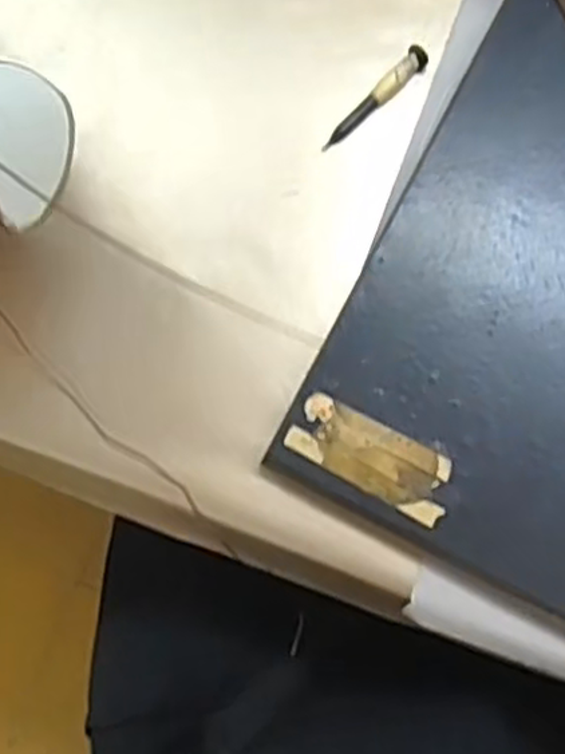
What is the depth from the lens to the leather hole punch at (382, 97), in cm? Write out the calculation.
Edge pixels: (421, 46), (324, 152)
True size parallel to the image plane ≈ 8.1 cm
Size in the image = √((421 − 324)² + (152 − 46)²) = 144 px
Focal length ≈ 860 px
Depth = focal length × true size ÷ size in the image = 860 × 8.1 ÷ 144 = 48.4 cm
